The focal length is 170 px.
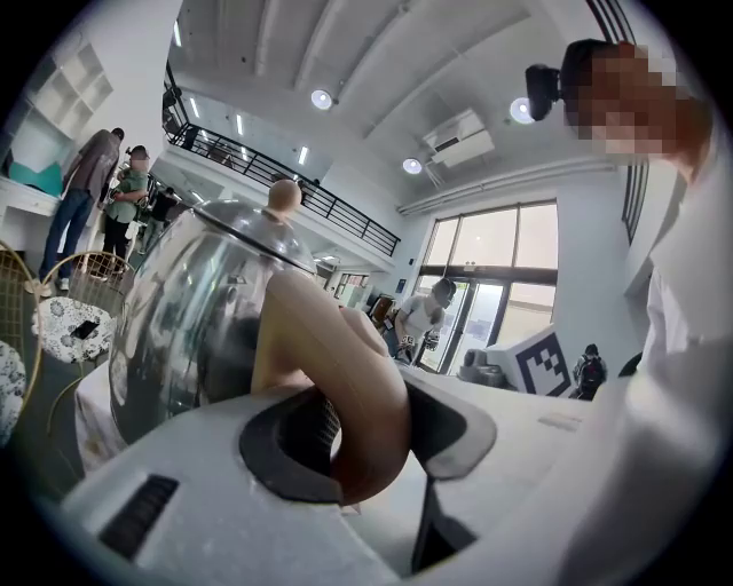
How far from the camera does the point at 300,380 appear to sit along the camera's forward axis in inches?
3.68

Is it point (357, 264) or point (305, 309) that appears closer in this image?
point (305, 309)

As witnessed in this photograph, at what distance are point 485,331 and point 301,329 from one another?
4058 millimetres

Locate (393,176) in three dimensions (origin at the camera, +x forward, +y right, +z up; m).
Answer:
(5.075, 0.877, 3.743)

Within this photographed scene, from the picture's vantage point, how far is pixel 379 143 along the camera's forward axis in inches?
160.28

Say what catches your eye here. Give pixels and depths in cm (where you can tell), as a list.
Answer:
- kettle [196,333]
- curved handle [345,367]: 7.8 cm
- tan knob [283,198]

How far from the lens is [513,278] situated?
2.937m

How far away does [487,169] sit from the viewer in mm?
3338

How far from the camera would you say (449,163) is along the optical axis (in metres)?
3.543

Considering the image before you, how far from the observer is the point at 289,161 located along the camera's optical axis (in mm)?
4024

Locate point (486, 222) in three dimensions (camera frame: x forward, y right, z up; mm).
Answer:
(3735, 3040, 1724)

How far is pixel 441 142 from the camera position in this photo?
296.2 cm

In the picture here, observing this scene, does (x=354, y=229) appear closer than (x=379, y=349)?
No

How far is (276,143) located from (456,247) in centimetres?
580.0

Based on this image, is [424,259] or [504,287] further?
[424,259]

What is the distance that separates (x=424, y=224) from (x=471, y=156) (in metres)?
2.372

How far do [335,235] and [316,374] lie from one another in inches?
190.95

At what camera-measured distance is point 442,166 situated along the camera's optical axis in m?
3.971
